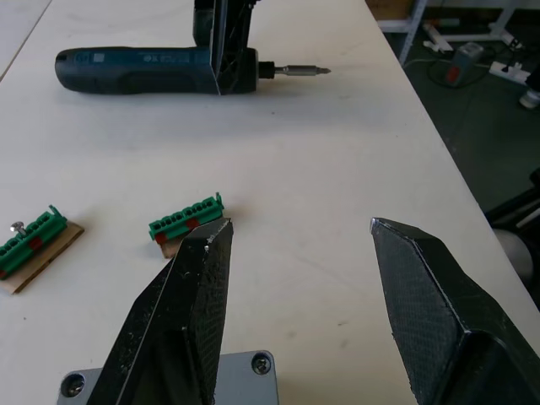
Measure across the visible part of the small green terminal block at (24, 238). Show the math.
True span ≈ 1.3 cm
Edges: (19, 232), (34, 250)
Apparent span = √((34 − 19)² + (250 − 232)²) = 23 px
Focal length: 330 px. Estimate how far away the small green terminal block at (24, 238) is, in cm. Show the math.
Depth = focal length × true span / apparent span = 330 × 1.3 / 23 = 18.7 cm
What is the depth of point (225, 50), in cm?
25.8
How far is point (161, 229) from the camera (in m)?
0.199
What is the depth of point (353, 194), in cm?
24.2
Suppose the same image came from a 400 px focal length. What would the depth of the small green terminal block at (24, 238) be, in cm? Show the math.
Depth = focal length × true span / apparent span = 400 × 1.3 / 23 = 22.6 cm
